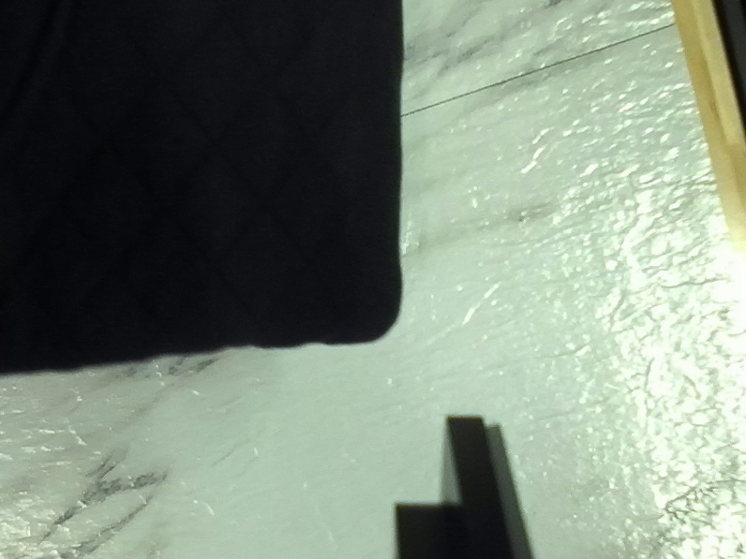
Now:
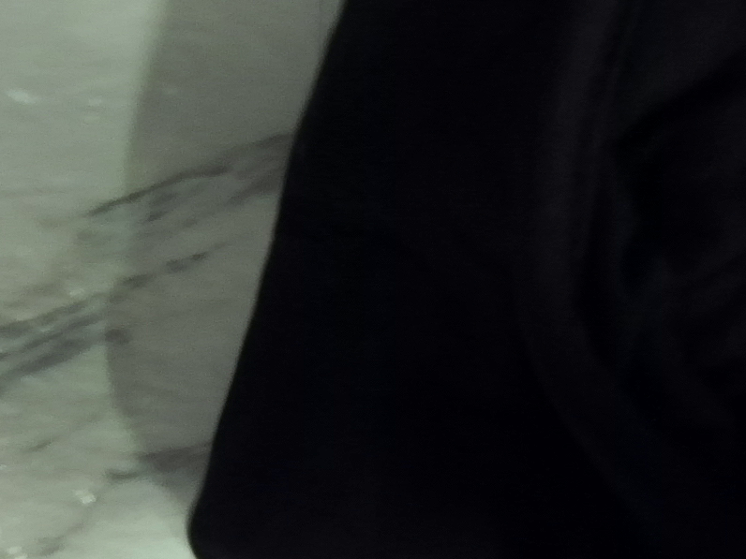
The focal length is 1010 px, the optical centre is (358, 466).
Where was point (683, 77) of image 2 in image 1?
out of view
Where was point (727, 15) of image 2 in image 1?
out of view
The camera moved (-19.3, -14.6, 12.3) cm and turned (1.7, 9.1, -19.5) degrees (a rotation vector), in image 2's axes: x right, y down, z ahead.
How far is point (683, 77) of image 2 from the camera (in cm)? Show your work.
Match in image 1: out of view, so can't triangulate
Depth by eye: about 18.3 cm
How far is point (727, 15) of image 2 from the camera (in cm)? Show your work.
Match in image 1: out of view, so can't triangulate
Depth by eye: about 18.3 cm
